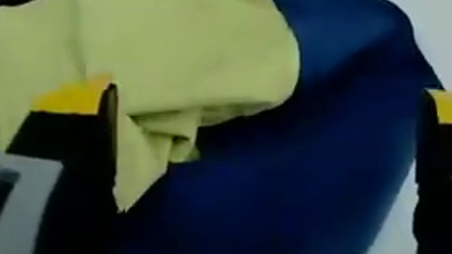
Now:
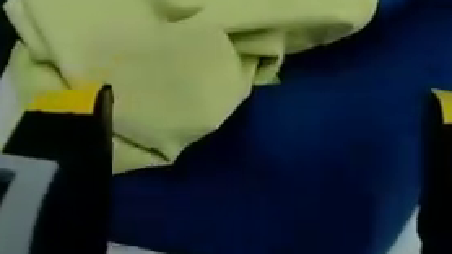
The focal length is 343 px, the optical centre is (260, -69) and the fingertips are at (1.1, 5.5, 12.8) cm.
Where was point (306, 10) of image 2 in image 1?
[221, 85]
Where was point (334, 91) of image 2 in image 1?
[255, 166]
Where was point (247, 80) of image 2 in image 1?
[162, 158]
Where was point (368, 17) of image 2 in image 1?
[289, 91]
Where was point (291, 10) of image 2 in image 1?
[206, 85]
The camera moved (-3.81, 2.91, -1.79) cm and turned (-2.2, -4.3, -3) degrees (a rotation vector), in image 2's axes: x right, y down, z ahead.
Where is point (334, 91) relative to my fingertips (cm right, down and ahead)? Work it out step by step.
Same point in image 1: (255, 166)
Lens distortion: too large to triangulate
Depth: about 17.0 cm
Right of the camera: about 4.0 cm
Down from the camera: about 8.7 cm
From the fingertips = (right, down, depth) - fingertips = (4.0, 8.7, 17.0) - (1.1, 5.5, 12.8) = (2.9, 3.2, 4.2) cm
Between the fingers? no
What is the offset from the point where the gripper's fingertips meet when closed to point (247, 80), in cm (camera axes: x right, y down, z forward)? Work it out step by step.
Same point in image 1: (162, 158)
Lens distortion: too large to triangulate
Depth: about 16.3 cm
Right of the camera: about -0.7 cm
Down from the camera: about 7.6 cm
From the fingertips = (right, down, depth) - fingertips = (-0.7, 7.6, 16.3) - (1.1, 5.5, 12.8) = (-1.8, 2.1, 3.5) cm
Between the fingers? no
